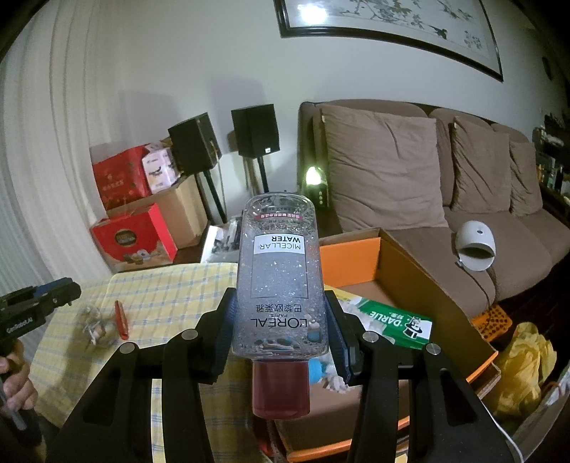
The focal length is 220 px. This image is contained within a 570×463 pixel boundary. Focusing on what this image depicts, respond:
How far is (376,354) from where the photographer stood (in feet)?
0.209

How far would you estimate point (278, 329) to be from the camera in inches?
3.48

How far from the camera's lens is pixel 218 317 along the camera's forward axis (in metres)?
0.087

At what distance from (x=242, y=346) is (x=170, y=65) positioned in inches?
50.43

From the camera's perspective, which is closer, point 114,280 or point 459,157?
point 114,280

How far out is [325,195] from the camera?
0.606m

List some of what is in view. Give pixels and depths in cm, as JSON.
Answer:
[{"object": "green Darlie toothpaste carton", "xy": [395, 321], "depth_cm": 25.5}, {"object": "brown sofa", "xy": [409, 185], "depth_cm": 74.6}]

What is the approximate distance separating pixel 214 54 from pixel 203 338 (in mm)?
1211

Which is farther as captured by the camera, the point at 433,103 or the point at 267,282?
the point at 433,103

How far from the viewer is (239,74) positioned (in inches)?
33.34

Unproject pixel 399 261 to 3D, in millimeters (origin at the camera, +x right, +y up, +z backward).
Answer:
(203, -44, -330)

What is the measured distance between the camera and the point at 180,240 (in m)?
0.852

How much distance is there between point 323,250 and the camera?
1.221 ft

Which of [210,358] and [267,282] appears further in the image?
[267,282]

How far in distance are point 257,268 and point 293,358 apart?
0.046 meters

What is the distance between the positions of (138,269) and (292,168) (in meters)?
0.887

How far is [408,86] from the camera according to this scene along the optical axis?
82.8 cm

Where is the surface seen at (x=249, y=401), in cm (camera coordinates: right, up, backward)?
(-3.8, -20.8, -21.6)
